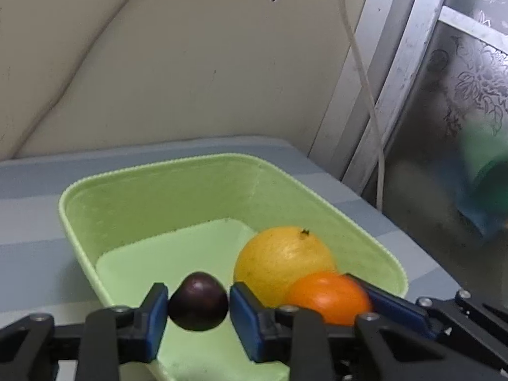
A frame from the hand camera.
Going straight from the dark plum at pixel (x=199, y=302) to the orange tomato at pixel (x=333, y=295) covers 2.3 inches.
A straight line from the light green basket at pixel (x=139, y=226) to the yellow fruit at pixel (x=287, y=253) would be 4.3 inches long.
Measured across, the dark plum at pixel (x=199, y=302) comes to 0.8 inches.
